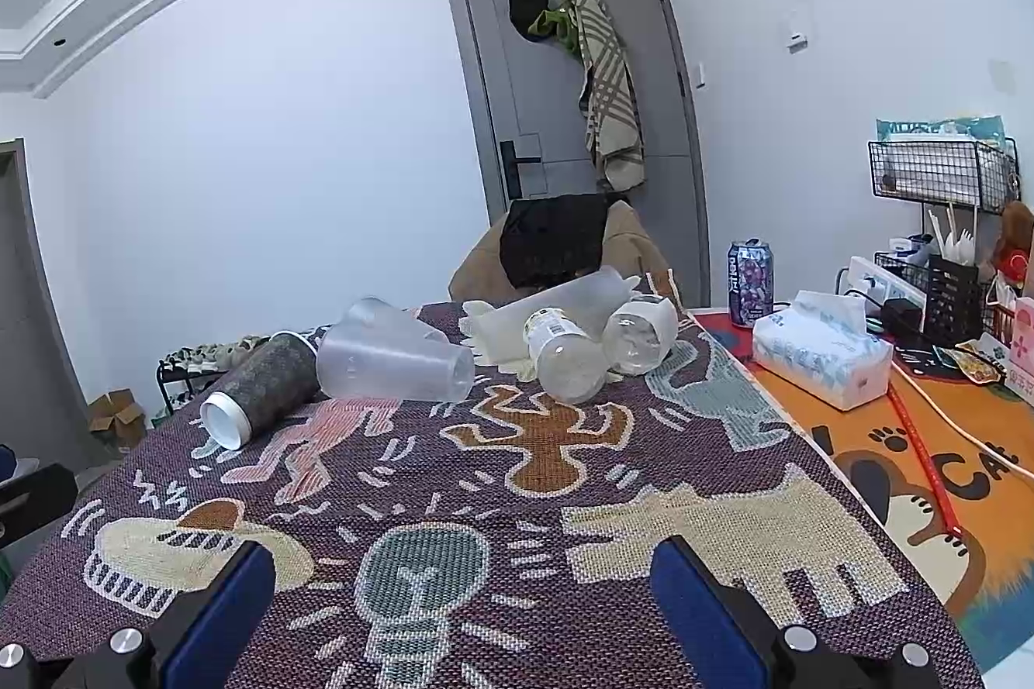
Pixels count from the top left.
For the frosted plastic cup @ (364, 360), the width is 3.1 inches.
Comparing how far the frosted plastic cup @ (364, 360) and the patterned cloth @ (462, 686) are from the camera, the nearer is the patterned cloth.
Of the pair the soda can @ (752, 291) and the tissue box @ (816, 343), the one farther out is the soda can.
